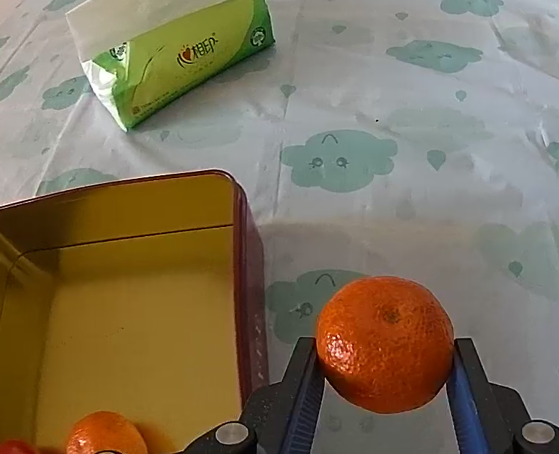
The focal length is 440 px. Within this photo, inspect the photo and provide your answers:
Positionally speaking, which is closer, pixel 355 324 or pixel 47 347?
pixel 355 324

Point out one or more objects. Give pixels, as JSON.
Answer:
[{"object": "tin", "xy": [247, 268]}]

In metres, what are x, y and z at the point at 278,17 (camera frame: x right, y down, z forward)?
(-0.009, -0.182, 0.353)

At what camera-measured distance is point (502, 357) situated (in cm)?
17.7

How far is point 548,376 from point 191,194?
0.19m

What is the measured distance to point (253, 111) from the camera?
0.939ft

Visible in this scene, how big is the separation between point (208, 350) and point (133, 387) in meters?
0.04

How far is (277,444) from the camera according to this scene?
7.3cm

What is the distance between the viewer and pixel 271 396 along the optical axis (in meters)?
0.09

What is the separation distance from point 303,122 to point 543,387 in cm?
20.8

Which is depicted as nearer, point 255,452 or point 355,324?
point 255,452

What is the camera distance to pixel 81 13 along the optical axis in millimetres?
249

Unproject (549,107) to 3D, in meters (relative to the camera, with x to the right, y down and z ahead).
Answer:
(0.183, -0.087, 0.254)

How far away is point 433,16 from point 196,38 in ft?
0.66

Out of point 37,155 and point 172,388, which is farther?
point 37,155

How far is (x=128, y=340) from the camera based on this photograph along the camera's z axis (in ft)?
0.70

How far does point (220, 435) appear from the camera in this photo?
2.99 inches

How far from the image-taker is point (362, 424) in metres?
0.17
